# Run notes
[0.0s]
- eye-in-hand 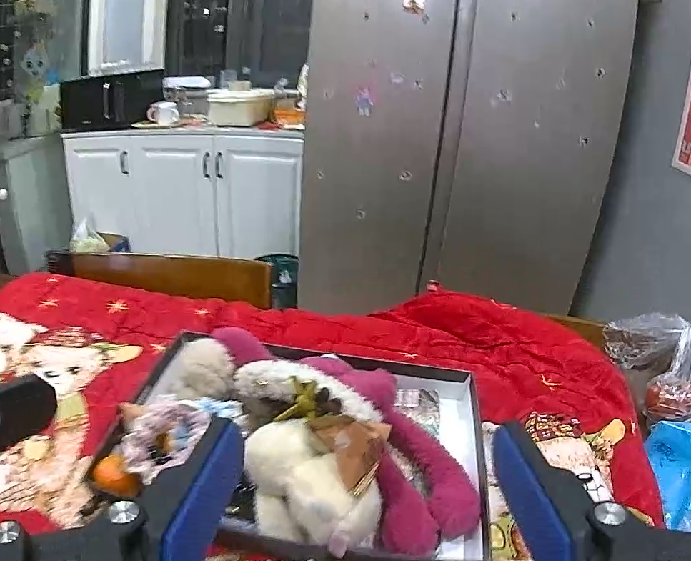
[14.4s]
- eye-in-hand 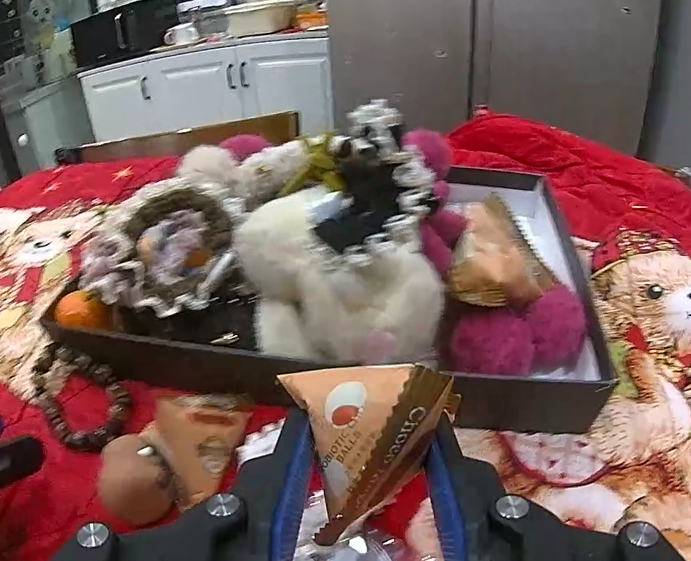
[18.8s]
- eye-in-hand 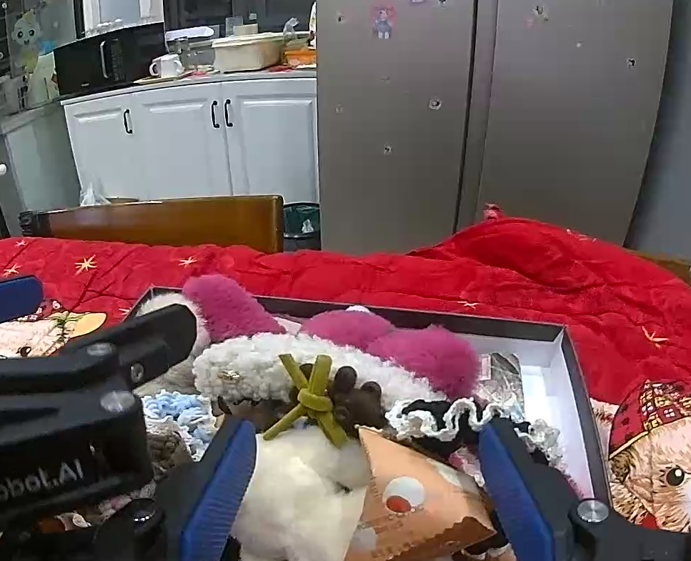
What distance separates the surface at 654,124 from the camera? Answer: approx. 88.8 cm
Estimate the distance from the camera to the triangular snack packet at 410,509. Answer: approx. 10.8 cm
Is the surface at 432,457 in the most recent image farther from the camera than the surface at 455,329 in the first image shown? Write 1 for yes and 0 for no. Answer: 0
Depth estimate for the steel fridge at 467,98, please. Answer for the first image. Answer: approx. 108.2 cm
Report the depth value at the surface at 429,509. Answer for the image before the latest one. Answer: approx. 16.3 cm
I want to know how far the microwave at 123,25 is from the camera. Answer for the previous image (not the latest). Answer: approx. 150.5 cm
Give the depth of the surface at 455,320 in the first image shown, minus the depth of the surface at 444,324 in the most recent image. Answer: 24.3 cm
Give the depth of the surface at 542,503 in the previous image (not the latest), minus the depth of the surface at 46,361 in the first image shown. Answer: -27.9 cm
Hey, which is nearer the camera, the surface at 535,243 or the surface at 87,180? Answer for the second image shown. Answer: the surface at 535,243
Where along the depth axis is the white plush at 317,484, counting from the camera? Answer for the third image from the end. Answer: approx. 26.1 cm
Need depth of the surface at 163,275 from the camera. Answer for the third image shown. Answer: approx. 39.8 cm
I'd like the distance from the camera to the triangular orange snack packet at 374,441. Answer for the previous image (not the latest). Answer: approx. 9.8 cm
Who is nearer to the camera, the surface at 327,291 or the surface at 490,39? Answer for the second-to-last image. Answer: the surface at 327,291
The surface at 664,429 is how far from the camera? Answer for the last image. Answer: approx. 21.6 cm
